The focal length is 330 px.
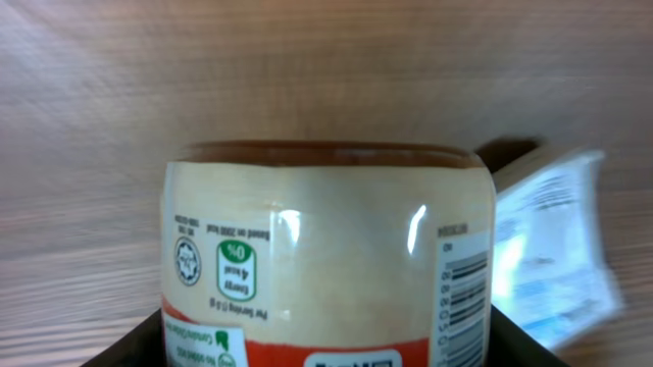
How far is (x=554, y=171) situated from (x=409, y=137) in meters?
0.065

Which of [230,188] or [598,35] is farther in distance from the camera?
[598,35]

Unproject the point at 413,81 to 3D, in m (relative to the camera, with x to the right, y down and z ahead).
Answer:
(0.039, -0.047, 0.152)

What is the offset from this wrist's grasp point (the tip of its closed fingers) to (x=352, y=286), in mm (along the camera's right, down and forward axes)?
(5, -17, -42)

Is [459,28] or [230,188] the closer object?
[230,188]

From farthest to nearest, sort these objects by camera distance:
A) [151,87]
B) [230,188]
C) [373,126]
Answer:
[373,126] → [151,87] → [230,188]

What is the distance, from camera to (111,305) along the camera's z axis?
0.160m

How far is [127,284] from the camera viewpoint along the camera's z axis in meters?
0.158

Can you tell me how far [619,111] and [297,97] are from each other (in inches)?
6.75

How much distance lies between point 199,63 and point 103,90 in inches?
1.56

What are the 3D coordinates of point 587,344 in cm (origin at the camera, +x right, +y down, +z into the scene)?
(17.8, 11.0, 22.5)

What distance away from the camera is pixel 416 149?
16.2 centimetres

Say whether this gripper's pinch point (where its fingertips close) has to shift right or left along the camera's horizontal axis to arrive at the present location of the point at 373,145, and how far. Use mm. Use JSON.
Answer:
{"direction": "right", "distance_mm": 23}

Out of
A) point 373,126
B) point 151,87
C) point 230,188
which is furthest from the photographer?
point 373,126

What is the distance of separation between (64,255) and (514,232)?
206 millimetres

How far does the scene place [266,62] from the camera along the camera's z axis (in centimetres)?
13.9

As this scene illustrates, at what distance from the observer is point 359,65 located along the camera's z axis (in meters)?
0.146

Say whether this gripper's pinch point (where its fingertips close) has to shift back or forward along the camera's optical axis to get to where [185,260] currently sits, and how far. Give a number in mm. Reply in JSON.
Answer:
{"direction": "back", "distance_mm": 35}

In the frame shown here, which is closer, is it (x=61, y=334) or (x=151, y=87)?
(x=151, y=87)

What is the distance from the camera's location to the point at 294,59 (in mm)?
141

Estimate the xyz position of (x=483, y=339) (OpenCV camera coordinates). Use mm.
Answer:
(31, 31, 65)

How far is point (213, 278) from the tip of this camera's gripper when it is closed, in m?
0.046

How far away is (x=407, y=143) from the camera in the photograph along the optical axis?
0.160m

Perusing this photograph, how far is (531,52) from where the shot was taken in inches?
6.17

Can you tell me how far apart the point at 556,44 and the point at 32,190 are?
0.246 meters

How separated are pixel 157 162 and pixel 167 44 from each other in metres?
0.049

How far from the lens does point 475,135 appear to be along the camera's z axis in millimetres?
165
